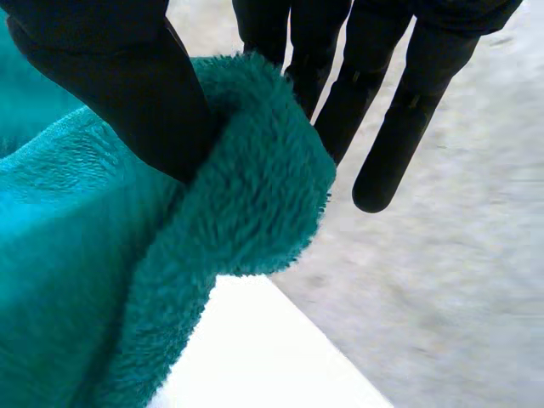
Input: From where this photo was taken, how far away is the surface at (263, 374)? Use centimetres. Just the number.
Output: 42.5
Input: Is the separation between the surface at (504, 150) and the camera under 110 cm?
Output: Yes.
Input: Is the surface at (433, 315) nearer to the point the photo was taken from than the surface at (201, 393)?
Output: No.
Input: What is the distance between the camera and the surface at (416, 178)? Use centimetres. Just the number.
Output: 57.1
